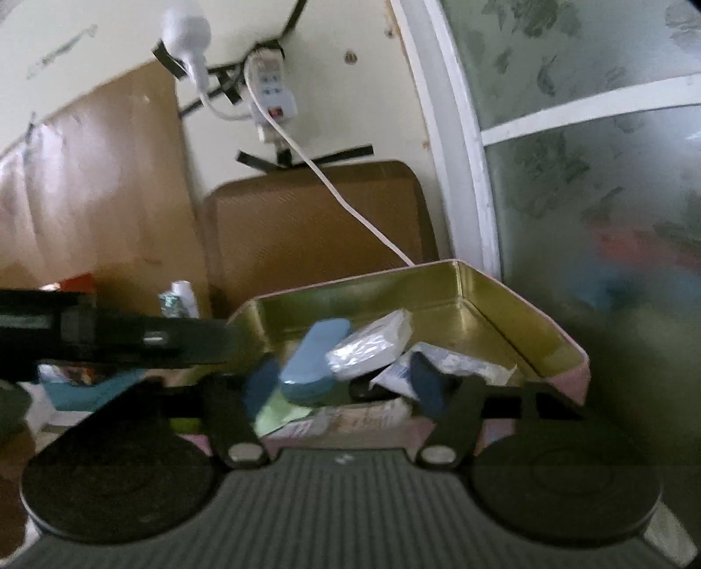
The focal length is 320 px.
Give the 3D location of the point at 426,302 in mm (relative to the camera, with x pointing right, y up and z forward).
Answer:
(117, -24, 449)

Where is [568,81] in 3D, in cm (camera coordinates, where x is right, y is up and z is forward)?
(22.3, 20.1, 22.0)

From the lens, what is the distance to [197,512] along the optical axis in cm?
3.9

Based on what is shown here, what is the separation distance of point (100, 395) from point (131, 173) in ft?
1.188

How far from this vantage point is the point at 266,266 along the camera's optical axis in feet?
1.613

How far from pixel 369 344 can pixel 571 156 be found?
11.23 inches

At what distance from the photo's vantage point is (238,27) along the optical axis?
1.379ft

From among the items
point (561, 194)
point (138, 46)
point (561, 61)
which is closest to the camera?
point (561, 61)

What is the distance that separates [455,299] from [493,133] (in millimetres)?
244

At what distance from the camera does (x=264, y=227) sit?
48.0 cm

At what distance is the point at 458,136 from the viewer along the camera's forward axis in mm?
460

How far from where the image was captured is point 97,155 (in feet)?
1.414

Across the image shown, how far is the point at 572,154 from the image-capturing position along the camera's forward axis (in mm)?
257

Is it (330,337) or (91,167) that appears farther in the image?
(91,167)

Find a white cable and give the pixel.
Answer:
(340,198)

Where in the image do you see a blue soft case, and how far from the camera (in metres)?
(316,355), 0.316 metres

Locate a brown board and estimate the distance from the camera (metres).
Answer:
(316,228), 0.482 metres

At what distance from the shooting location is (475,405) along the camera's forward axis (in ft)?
0.243

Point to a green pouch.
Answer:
(281,412)

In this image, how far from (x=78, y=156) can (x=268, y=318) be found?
48.0 centimetres

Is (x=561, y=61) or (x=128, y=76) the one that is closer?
(x=561, y=61)

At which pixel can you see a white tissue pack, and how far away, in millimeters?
[373,346], 293 millimeters
